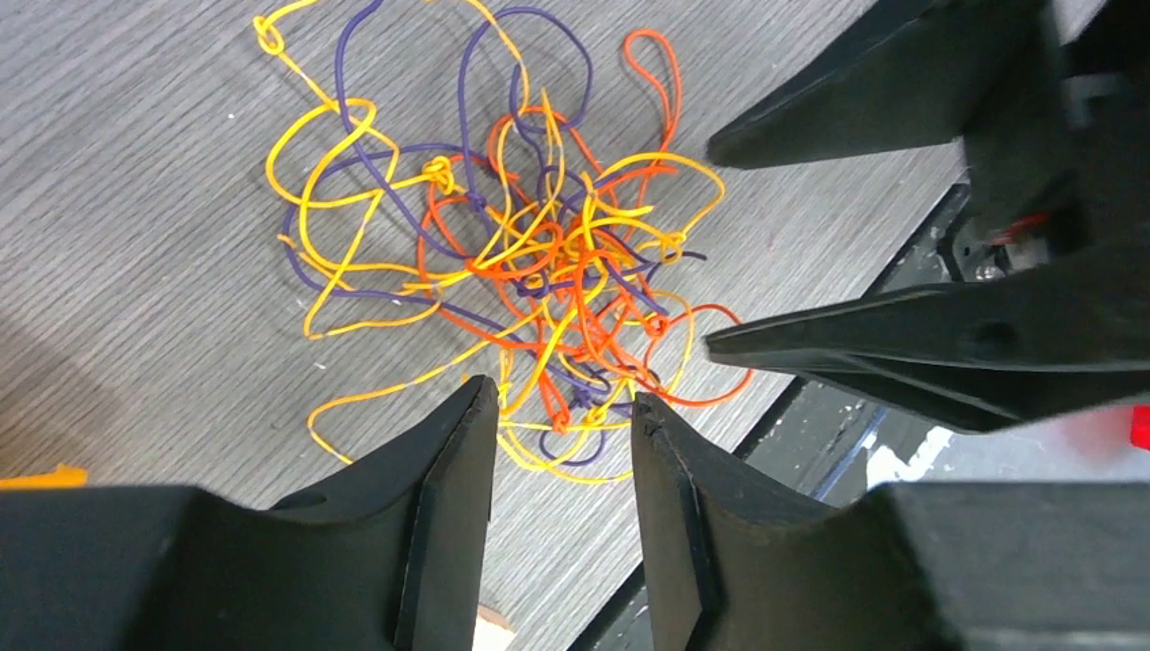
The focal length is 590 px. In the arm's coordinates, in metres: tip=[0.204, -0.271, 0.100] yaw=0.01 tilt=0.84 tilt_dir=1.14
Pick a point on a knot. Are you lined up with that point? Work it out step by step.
Knot: pixel (437, 170)
Spot straight below the gripper: (465, 346)
Error right in the image ~ -0.012 m
Error up in the image ~ 0.065 m
Image right, in the arm's axes = (cos(yaw), sin(yaw)) = (cos(0.01), sin(0.01)) = (1.000, 0.010)
Image up, in the arm's axes = (-sin(yaw), cos(yaw)) = (-0.010, 1.000)
Move = error right * image right + error up * image up = -0.012 * (1.000, 0.010) + 0.065 * (-0.010, 1.000) = (-0.013, 0.065) m
Target = tip + move = (0.204, -0.271) + (-0.013, 0.065) = (0.191, -0.206) m
Distance to move = sqrt((-0.013)**2 + 0.065**2) = 0.066 m
Lined up (within 0.02 m)? 0.066 >= 0.02, so no
